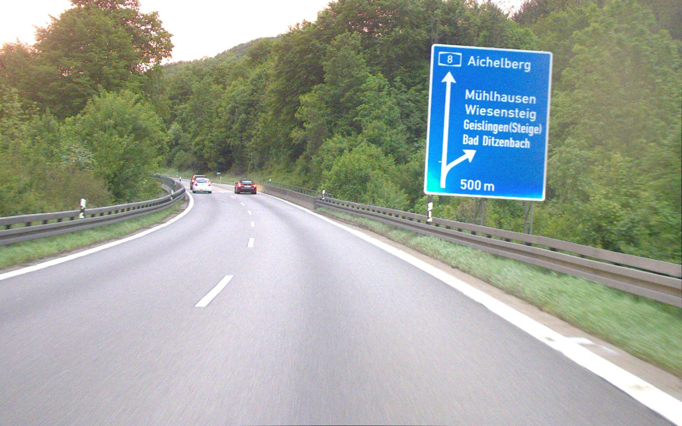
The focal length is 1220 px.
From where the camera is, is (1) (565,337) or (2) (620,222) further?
(2) (620,222)

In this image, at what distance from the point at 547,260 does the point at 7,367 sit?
40.7 ft

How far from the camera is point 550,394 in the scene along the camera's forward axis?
31.0 feet

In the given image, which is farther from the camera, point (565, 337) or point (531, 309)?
point (531, 309)

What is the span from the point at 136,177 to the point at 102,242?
36076mm

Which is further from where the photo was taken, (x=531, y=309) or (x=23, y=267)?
(x=23, y=267)

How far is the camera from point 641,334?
12.7 metres

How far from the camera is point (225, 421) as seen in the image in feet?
27.2

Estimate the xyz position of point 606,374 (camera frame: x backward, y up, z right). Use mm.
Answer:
(-10622, -1440, 2340)

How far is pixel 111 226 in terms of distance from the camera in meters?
39.7

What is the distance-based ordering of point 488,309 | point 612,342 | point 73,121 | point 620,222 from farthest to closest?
point 73,121 > point 620,222 > point 488,309 > point 612,342

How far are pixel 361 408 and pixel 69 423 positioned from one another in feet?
6.70

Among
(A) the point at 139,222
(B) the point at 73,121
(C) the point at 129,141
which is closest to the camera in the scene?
(A) the point at 139,222

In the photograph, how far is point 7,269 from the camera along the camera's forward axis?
76.5 feet

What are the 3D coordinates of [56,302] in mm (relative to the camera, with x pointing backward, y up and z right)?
(-16667, -1284, -3861)

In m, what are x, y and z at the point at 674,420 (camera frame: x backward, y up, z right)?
(-8.36, -1.45, 2.31)

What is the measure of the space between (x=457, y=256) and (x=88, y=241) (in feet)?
34.1

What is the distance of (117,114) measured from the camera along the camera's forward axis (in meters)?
68.8

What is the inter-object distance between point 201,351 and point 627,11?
38.8 meters

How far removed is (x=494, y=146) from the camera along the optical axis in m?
45.0

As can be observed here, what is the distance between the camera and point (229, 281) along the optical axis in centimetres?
2072

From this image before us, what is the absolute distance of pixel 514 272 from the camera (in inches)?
816

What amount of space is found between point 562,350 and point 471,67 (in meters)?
33.4
